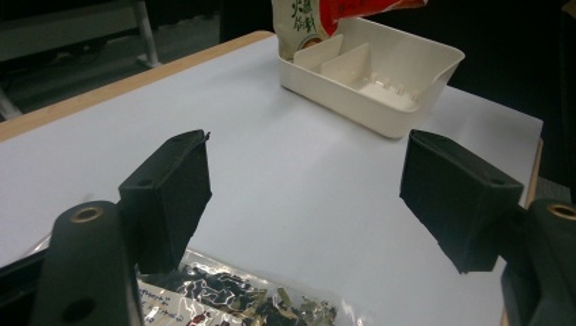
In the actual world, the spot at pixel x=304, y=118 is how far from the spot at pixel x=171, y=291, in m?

0.277 m

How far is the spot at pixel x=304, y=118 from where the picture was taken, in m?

0.414 m

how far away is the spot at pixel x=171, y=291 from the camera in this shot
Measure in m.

0.210 m

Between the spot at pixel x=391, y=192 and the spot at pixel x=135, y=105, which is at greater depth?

the spot at pixel x=135, y=105

